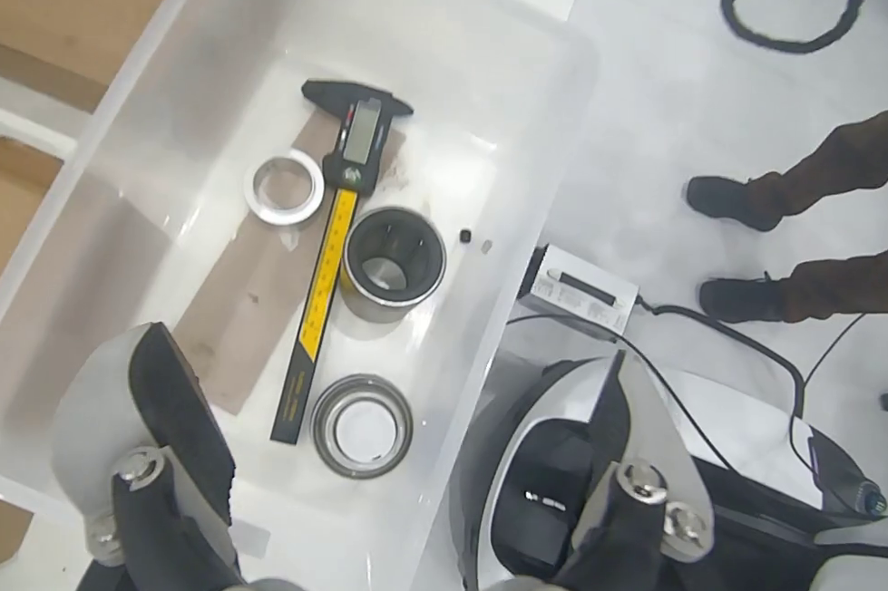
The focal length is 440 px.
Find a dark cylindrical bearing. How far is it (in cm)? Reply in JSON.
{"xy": [392, 252], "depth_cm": 26.6}
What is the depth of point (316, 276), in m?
0.267
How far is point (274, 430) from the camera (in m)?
0.256
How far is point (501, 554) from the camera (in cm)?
72.0
